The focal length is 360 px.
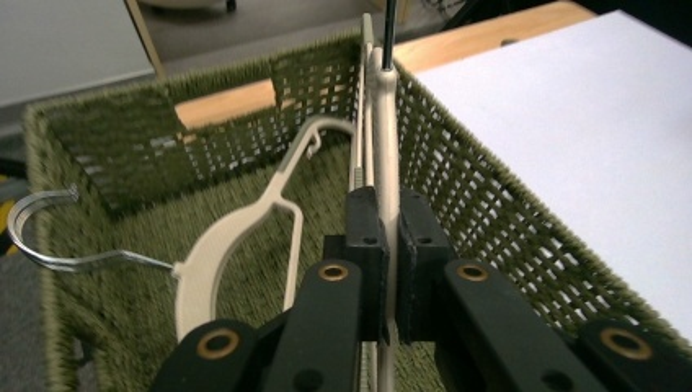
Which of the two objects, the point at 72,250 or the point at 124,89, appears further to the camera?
the point at 124,89

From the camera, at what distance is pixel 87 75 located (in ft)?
3.916

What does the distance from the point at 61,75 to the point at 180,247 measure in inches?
49.01

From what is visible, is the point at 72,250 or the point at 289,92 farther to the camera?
the point at 289,92

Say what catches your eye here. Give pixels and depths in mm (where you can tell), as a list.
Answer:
- green basket (496, 221): 246 mm
- cream hanger (387, 175)

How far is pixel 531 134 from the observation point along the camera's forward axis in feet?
1.406

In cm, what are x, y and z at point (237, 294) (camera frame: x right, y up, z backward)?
(-8.6, -7.8, -28.0)

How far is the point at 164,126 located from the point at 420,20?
181.2 centimetres

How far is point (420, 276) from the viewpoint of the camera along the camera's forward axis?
7.9cm

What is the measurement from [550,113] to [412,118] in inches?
10.79

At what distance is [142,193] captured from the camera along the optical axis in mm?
311

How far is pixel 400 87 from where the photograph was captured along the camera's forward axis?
28.9 centimetres

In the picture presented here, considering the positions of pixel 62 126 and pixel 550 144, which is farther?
pixel 550 144

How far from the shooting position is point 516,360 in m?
0.051

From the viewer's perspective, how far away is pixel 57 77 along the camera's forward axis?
1148 millimetres

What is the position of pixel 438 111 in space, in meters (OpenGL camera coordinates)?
(0.068, 0.062, -0.261)

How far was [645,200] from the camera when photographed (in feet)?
1.245

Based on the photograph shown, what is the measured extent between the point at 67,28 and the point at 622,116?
4.622 feet
